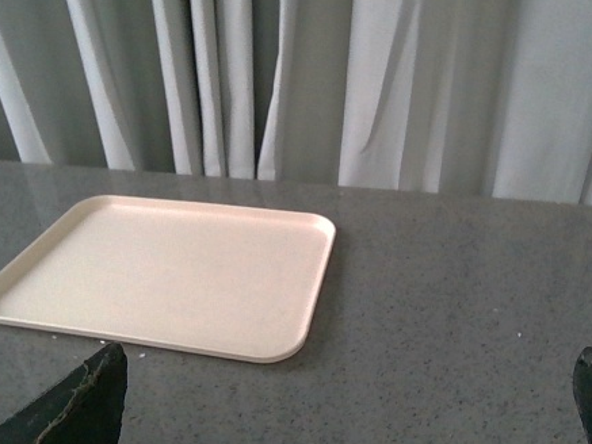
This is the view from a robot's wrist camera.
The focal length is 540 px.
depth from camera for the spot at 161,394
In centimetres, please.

39.6 centimetres

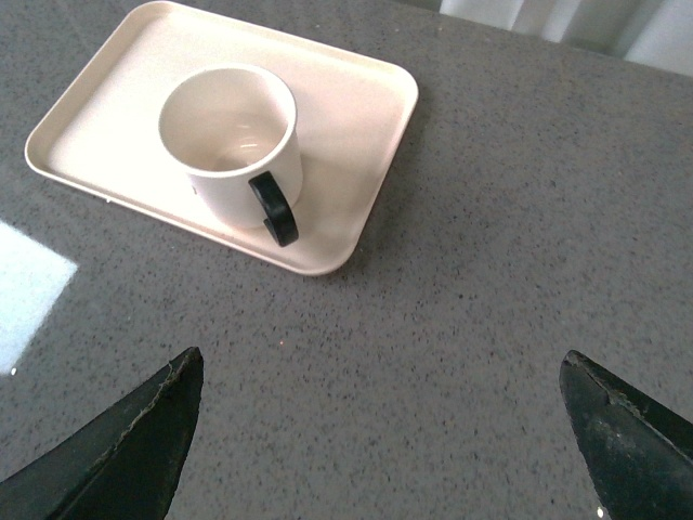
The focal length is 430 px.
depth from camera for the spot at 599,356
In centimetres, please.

31.0 centimetres

